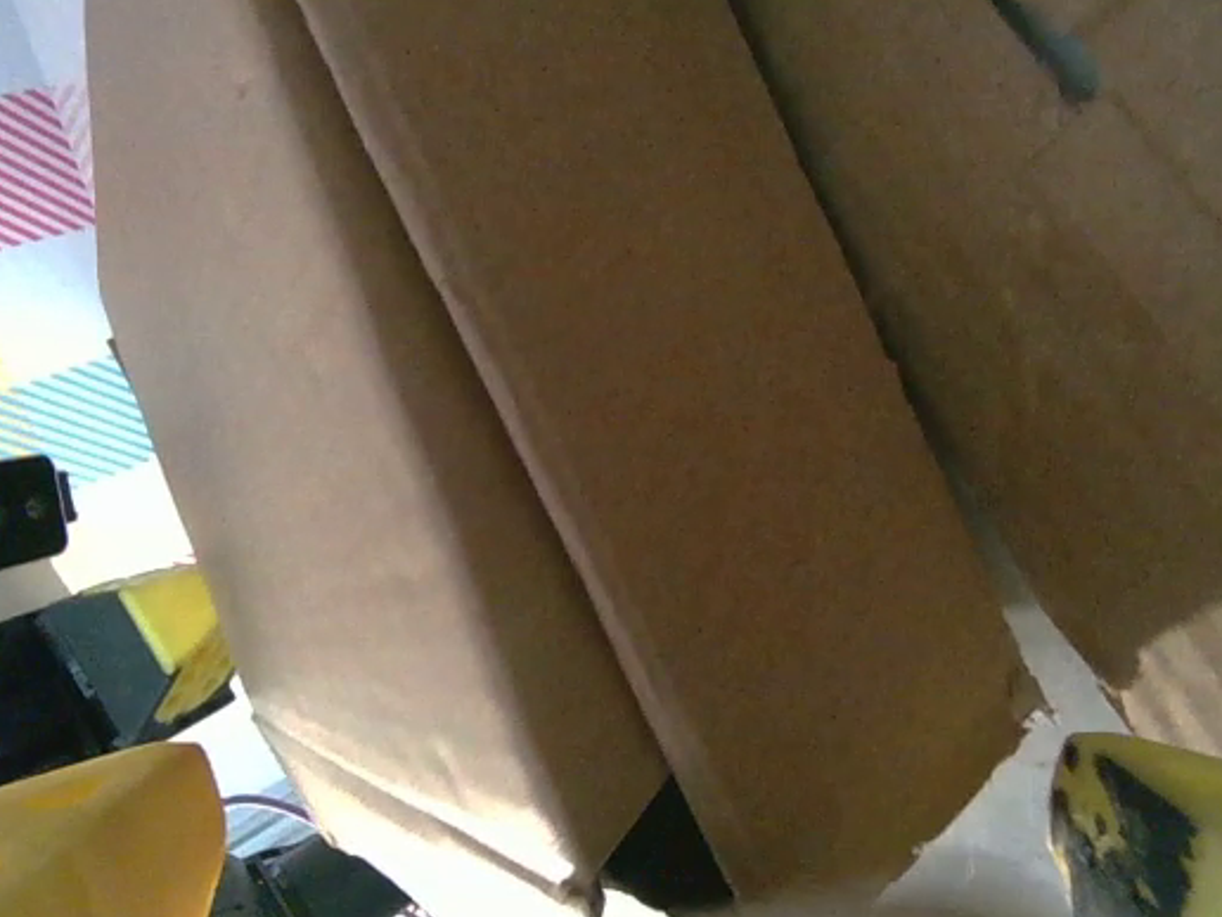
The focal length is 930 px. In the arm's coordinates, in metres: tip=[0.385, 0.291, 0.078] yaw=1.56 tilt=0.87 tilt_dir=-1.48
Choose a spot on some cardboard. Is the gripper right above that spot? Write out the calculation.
Cardboard: at (1166, 434)
Going straight down, the gripper lands at: (631, 787)
Error right in the image ≈ 0.019 m
Error up in the image ≈ 0.024 m
Image right, in the arm's axes = (cos(yaw), sin(yaw)) = (cos(1.56), sin(1.56)) = (0.011, 1.000)
Image up, in the arm's axes = (-sin(yaw), cos(yaw)) = (-1.000, 0.011)
Move = error right × image right + error up × image up = 0.019 × (0.011, 1.000) + 0.024 × (-1.000, 0.011) = (-0.024, 0.019) m
Target = tip + move = (0.385, 0.291) + (-0.024, 0.019) = (0.361, 0.310) m
Distance to move = √((-0.024)² + 0.019²) = 0.031 m
Lined up (within 0.02 m)? 0.031 ≥ 0.02, so no
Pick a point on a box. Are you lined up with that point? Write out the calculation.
Box: at (567, 505)
Going straight down, the gripper lands at: (631, 787)
Error right in the image ≈ -0.012 m
Error up in the image ≈ 0.026 m
Image right, in the arm's axes = (cos(yaw), sin(yaw)) = (cos(1.56), sin(1.56)) = (0.011, 1.000)
Image up, in the arm's axes = (-sin(yaw), cos(yaw)) = (-1.000, 0.011)
Move = error right × image right + error up × image up = -0.012 × (0.011, 1.000) + 0.026 × (-1.000, 0.011) = (-0.026, -0.012) m
Target = tip + move = (0.385, 0.291) + (-0.026, -0.012) = (0.359, 0.279) m
Distance to move = √((-0.026)² + (-0.012)²) = 0.029 m
Lined up (within 0.02 m)? 0.029 ≥ 0.02, so no
